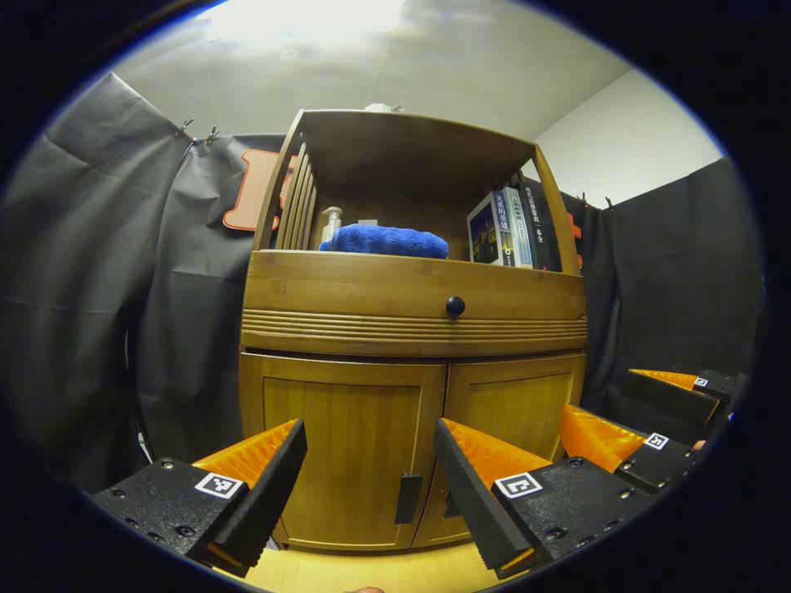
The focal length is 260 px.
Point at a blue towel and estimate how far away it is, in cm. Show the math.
Location: (359, 237)
Opposite edges: (335, 237), (447, 244)
Size in pixels = sqrt((447 - 335)^2 + (244 - 237)^2) = 112 px
Physical size: about 16.5 cm
Distance from the camera = focal length * physical size / size in pixels = 260 * 16.5 / 112 = 38.3 cm
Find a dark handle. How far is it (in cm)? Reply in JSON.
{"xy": [410, 480], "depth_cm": 27.2}
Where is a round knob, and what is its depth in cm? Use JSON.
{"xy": [455, 303], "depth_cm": 31.4}
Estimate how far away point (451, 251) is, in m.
0.704
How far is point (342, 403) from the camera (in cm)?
30.0
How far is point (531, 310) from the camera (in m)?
0.333
